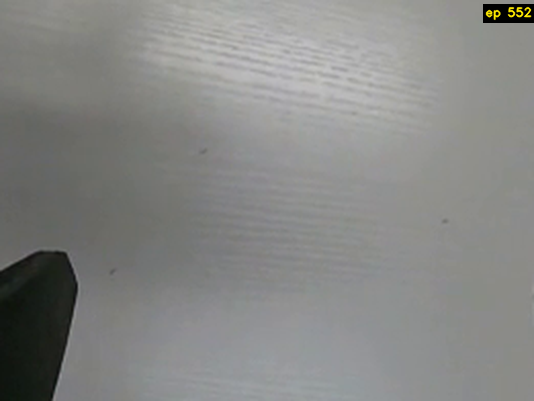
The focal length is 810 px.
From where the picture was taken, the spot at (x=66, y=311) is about 150 mm away.
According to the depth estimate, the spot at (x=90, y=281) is 370 mm from the camera.
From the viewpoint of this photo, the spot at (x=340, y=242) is 389 mm away.
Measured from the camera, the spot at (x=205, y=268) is 379 mm away.
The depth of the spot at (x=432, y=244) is 398 mm.
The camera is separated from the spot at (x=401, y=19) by 372 mm.
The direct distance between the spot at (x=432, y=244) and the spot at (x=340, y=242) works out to 48 mm.
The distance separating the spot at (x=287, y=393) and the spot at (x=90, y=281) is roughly 110 mm.
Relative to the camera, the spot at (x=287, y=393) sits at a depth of 399 mm.
